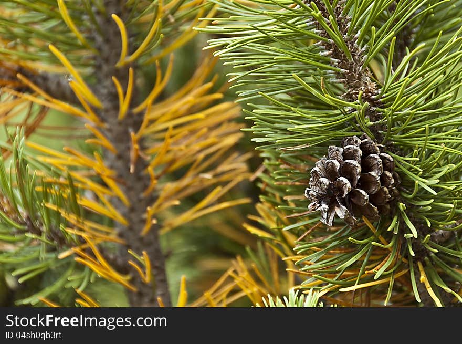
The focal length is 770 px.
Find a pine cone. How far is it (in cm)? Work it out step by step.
Pixel: (353, 181)
Edges: (309, 209), (392, 158)
Apparent size = √((392 − 309)² + (209 − 158)²) = 97 px
Actual size ≈ 4.0 cm
Distance from the camera = focal length × actual size ÷ apparent size = 770 × 4.0 ÷ 97 = 31.8 cm
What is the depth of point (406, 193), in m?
0.32
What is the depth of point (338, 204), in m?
0.31
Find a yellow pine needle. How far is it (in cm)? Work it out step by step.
Pixel: (205, 212)
Edges: (160, 231), (249, 198)
Apparent size = √((249 − 160)² + (231 − 198)²) = 95 px
Actual size ≈ 5.1 cm
Distance from the camera = focal length × actual size ÷ apparent size = 770 × 5.1 ÷ 95 = 41.3 cm
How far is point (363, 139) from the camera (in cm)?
31.7
